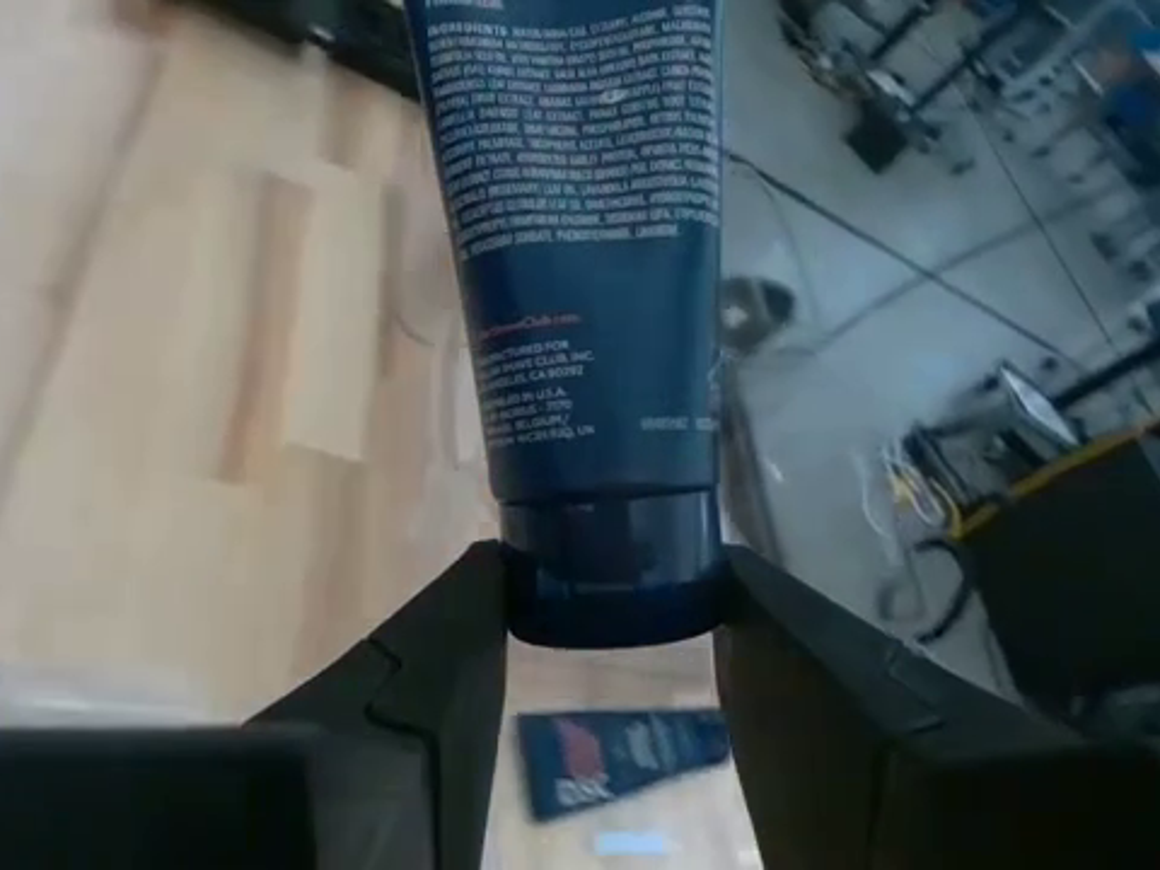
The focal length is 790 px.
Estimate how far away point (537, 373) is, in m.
0.09
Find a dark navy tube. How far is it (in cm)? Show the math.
Pixel: (569, 83)
Edge pixels: (467, 324), (716, 322)
Span in pixels = √((716 − 467)² + (324 − 322)²) = 249 px
Real span ≈ 3.1 cm
Distance = focal length × real span ÷ span in pixels = 790 × 3.1 ÷ 249 = 9.8 cm
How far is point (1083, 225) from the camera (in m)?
5.05
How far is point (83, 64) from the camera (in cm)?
40.8
